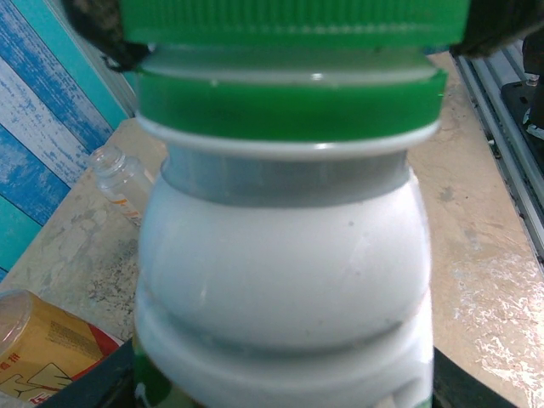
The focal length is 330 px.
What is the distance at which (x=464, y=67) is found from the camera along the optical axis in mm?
529

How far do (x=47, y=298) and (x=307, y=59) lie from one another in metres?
0.541

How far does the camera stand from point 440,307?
0.293 m

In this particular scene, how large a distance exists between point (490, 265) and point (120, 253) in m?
0.453

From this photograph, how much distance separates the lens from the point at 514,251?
0.306 meters

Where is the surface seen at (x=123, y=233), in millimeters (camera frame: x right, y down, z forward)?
(-228, 44, 503)

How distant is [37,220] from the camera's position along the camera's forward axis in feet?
1.956

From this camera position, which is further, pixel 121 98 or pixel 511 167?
pixel 121 98

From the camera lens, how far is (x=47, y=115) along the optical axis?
0.635 m

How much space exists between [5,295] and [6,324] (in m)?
0.031

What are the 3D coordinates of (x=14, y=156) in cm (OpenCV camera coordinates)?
(-45.1, -8.3, 57.1)

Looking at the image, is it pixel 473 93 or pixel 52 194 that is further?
pixel 52 194

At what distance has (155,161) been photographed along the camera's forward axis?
24.24 inches

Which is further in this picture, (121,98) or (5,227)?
(121,98)

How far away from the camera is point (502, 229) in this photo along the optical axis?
32.3cm

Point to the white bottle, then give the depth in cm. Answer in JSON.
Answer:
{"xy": [280, 255], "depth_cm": 5.0}

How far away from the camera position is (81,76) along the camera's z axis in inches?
28.13

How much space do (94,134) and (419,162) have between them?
670 millimetres
